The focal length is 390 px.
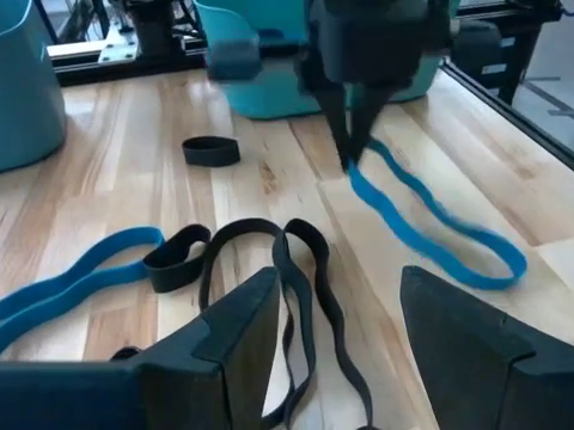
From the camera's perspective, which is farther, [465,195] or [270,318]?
[465,195]

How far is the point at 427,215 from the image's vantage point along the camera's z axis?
30.3 centimetres

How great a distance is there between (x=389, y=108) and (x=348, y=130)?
18.9 cm

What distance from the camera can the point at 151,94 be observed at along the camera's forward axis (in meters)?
0.504

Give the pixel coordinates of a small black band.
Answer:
(213, 148)

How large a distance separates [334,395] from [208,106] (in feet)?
1.203

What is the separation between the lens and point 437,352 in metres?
0.081

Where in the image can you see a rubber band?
(439, 221)

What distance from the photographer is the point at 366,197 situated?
12.56 inches

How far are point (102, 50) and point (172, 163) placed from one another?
0.996 ft

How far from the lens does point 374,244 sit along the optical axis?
284 mm

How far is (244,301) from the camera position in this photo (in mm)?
81

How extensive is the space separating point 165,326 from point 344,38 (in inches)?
7.71

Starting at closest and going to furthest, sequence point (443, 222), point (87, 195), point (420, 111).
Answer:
point (443, 222) → point (87, 195) → point (420, 111)

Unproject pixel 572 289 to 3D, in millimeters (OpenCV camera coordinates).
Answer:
(187, 49, 240)

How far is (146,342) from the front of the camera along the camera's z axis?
24.0 cm

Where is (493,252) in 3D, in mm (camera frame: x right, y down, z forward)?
(148, 27, 269)

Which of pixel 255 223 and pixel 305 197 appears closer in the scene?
pixel 255 223

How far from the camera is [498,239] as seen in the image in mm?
275
